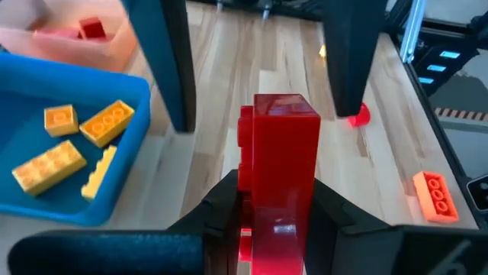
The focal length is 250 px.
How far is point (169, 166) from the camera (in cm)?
32.8
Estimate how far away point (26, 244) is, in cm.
3.4
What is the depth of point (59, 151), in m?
0.294
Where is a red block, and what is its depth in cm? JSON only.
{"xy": [278, 153], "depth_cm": 7.4}
